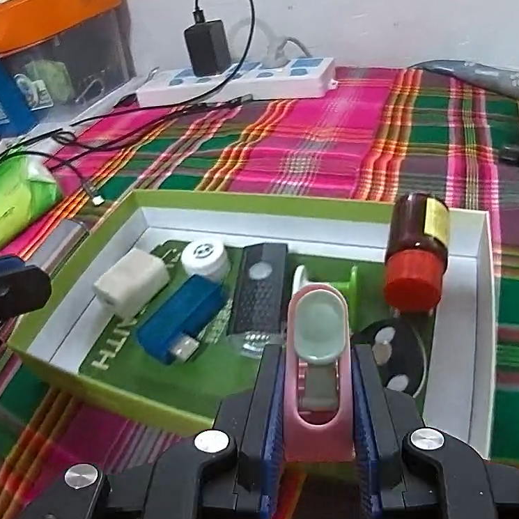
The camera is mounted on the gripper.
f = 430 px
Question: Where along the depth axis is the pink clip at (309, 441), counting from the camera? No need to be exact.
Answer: That's 10 cm.

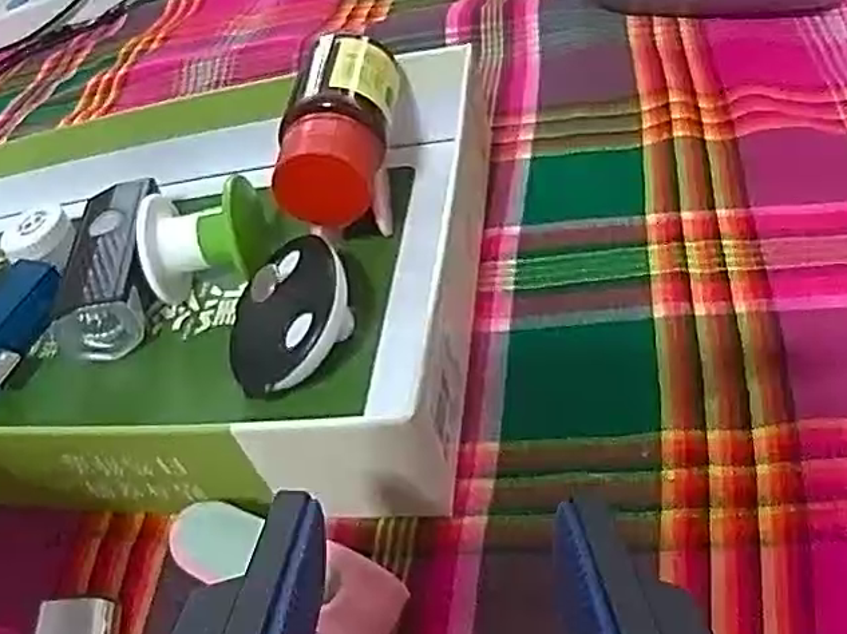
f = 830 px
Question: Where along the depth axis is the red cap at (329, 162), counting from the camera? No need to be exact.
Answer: That's 21 cm.

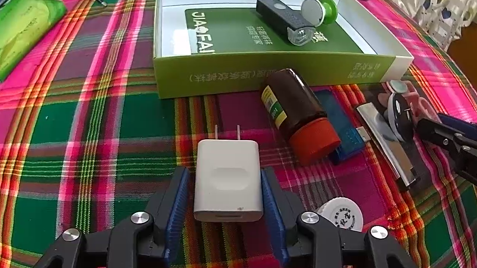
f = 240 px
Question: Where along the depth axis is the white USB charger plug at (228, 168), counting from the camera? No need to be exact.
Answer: That's 11 cm.

